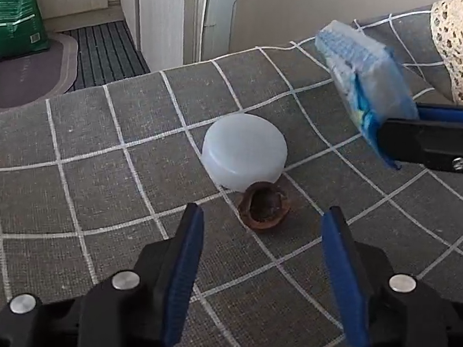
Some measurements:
<question>I need the width of the brown nutshell.</question>
<answer>I'd say 2.1 centimetres.</answer>
<question>For the log: distance between the brown nutshell near [262, 205] and the translucent white lid near [244, 150]?</question>
<answer>Best guess: 2.7 centimetres.</answer>
